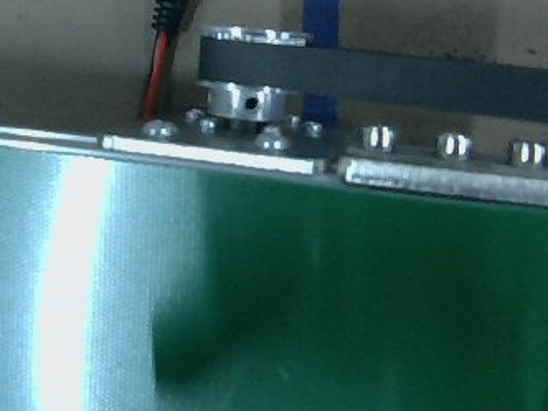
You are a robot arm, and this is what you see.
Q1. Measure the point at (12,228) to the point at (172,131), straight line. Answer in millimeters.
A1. 42

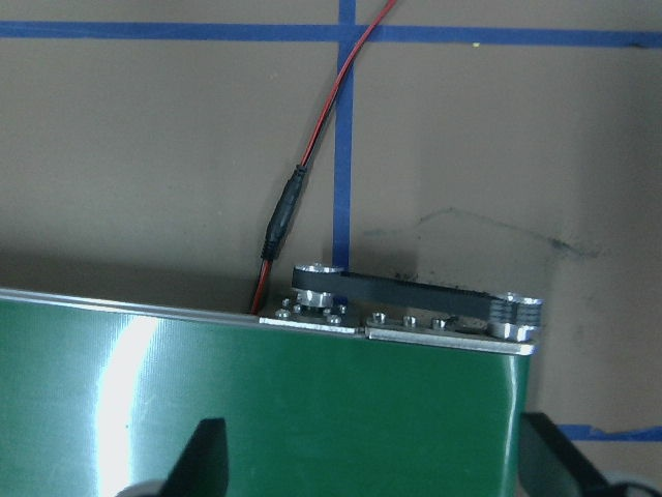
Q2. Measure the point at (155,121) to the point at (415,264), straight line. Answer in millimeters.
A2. 178

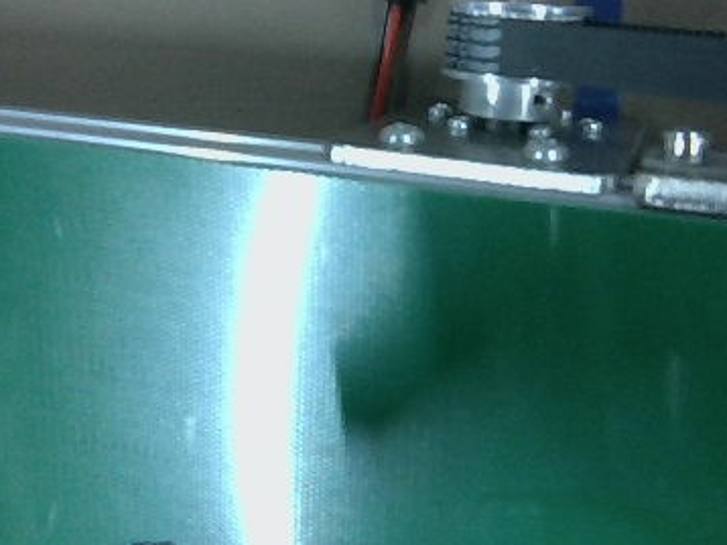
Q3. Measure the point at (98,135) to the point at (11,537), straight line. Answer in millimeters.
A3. 91

